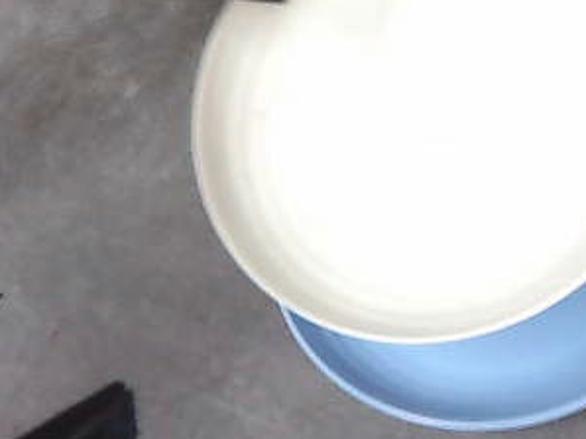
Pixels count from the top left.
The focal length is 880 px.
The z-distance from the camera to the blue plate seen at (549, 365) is 36.6 centimetres.
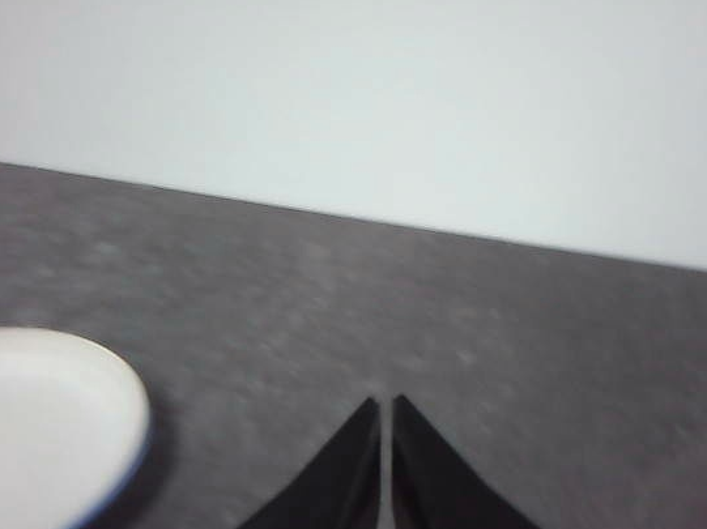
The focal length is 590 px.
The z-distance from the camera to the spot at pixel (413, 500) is 9.1 centimetres.
